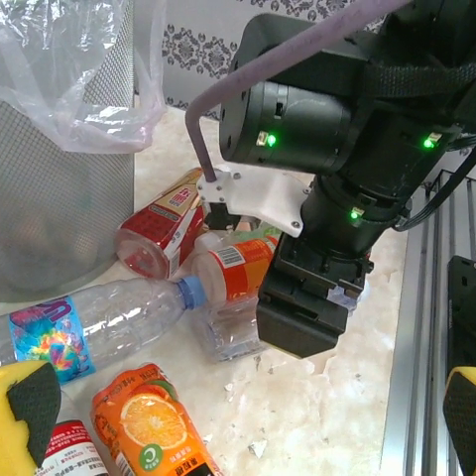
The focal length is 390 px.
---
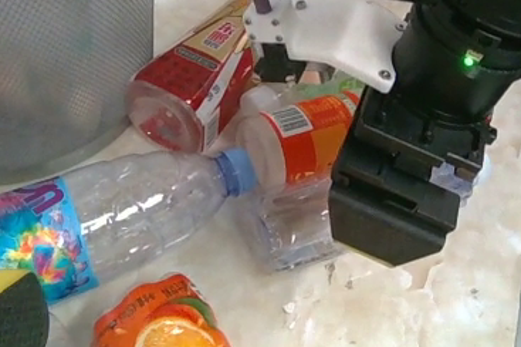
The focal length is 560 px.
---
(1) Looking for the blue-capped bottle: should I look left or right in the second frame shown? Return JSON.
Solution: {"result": "left"}
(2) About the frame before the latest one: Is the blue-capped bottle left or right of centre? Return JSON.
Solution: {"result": "left"}
